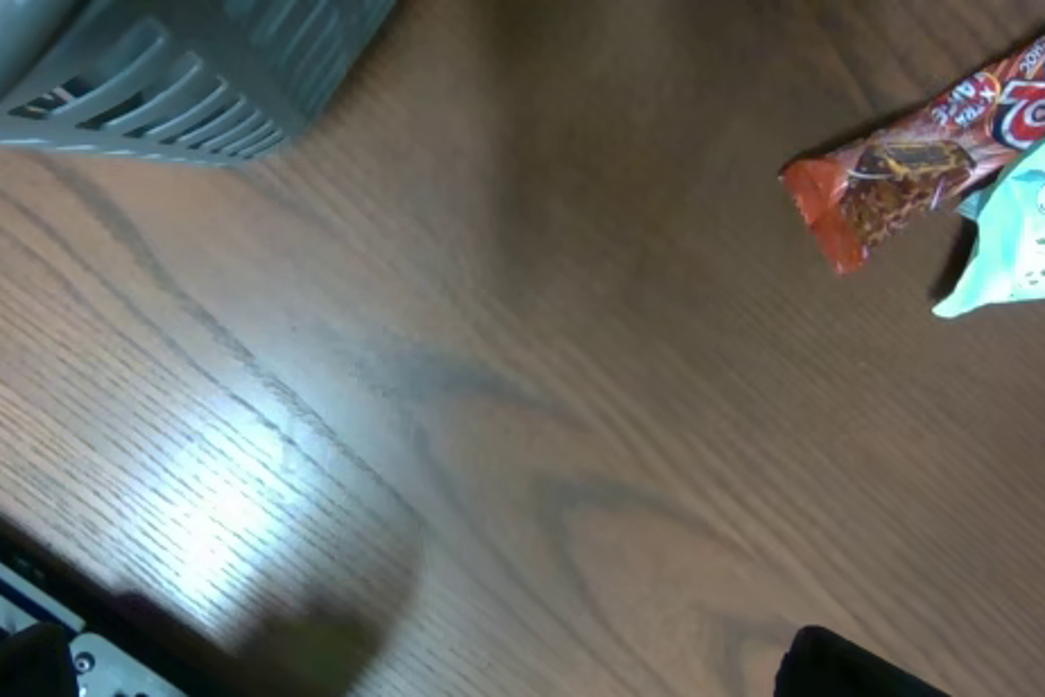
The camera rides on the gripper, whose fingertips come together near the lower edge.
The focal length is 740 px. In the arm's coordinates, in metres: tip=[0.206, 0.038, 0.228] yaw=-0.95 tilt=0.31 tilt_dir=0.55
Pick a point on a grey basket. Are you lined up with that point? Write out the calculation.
Grey basket: pixel (175, 80)
Going straight down, the gripper lands at: (411, 406)
Offset right in the image ≈ -0.048 m
Offset up in the image ≈ 0.090 m
Image right, in the arm's axes = (cos(yaw), sin(yaw)) = (cos(-0.95), sin(-0.95)) = (0.582, -0.813)
Image up, in the arm's axes = (-sin(yaw), cos(yaw)) = (0.813, 0.582)
Move = offset right · image right + offset up · image up = -0.048 · (0.582, -0.813) + 0.090 · (0.813, 0.582) = (0.045, 0.091) m
Goal = tip + move = (0.206, 0.038) + (0.045, 0.091) = (0.251, 0.129) m
Length of the move = √(0.045² + 0.091²) = 0.102 m
Lined up (within 0.02 m)? 0.102 ≥ 0.02, so no
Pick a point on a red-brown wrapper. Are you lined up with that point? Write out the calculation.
Red-brown wrapper: pixel (878, 182)
Going straight down, the gripper lands at: (411, 406)
Offset right in the image ≈ 0.194 m
Offset up in the image ≈ 0.100 m
Image right, in the arm's axes = (cos(yaw), sin(yaw)) = (cos(-0.95), sin(-0.95)) = (0.582, -0.813)
Image up, in the arm's axes = (-sin(yaw), cos(yaw)) = (0.813, 0.582)
Move = offset right · image right + offset up · image up = 0.194 · (0.582, -0.813) + 0.100 · (0.813, 0.582) = (0.194, -0.100) m
Goal = tip + move = (0.206, 0.038) + (0.194, -0.100) = (0.400, -0.062) m
Length of the move = √(0.194² + (-0.100)²) = 0.218 m
Lined up (within 0.02 m)? 0.218 ≥ 0.02, so no
